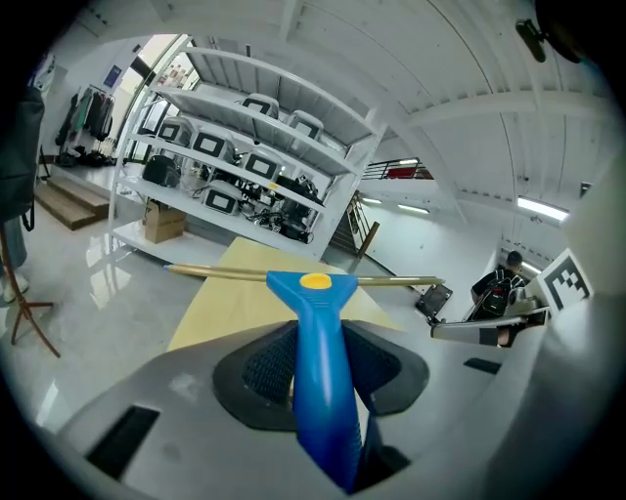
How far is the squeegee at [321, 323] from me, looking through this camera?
about 0.3 feet
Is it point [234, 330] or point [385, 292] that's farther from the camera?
point [385, 292]
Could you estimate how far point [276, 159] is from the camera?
about 3.7 feet
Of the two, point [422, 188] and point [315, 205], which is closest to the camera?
point [315, 205]
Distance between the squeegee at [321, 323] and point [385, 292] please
about 12.8 feet
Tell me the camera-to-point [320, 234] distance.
about 5.2 feet
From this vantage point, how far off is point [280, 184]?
about 4.3 feet
